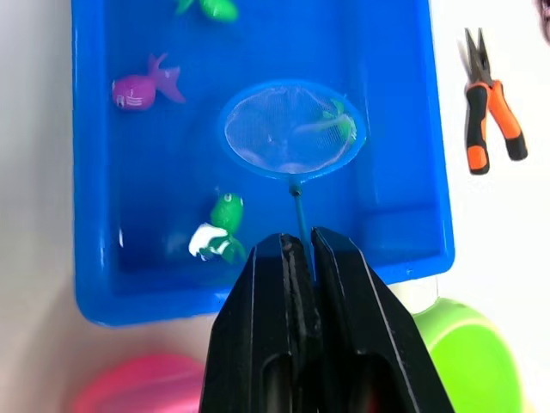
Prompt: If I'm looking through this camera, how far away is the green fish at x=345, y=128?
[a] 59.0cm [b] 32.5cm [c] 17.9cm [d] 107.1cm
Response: [c] 17.9cm

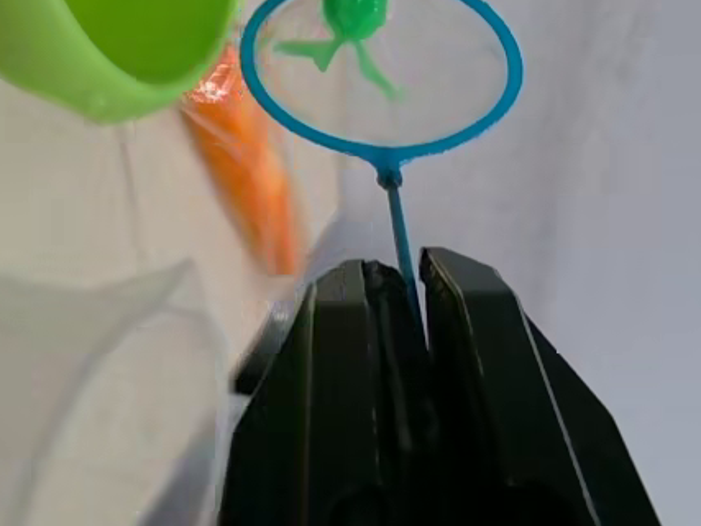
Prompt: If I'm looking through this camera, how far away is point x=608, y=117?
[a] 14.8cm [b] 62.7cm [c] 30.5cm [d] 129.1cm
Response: [b] 62.7cm

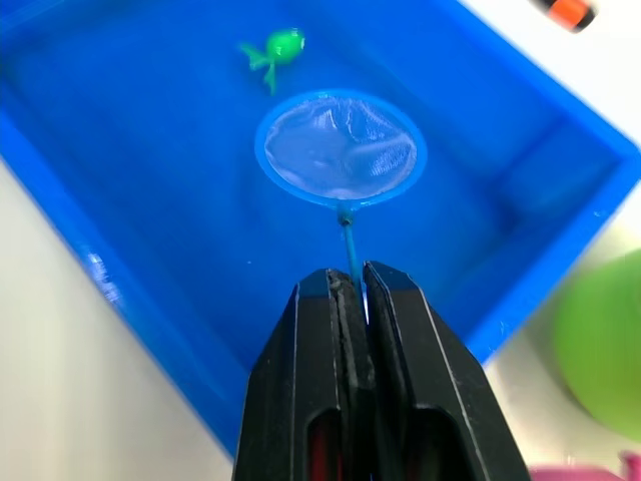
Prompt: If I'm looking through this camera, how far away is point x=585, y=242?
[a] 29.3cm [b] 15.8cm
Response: [b] 15.8cm

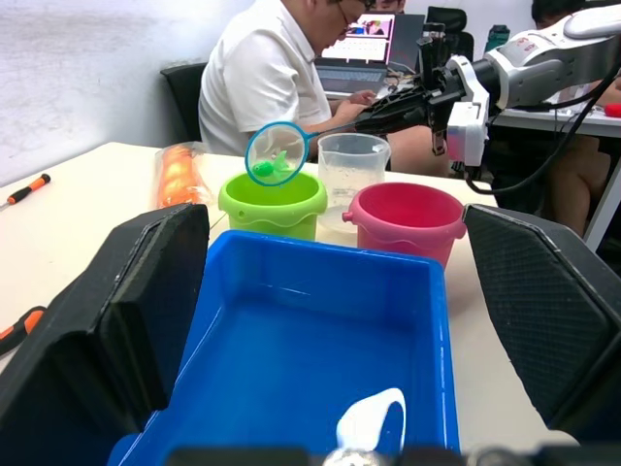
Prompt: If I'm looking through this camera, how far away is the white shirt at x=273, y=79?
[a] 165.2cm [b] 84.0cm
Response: [b] 84.0cm

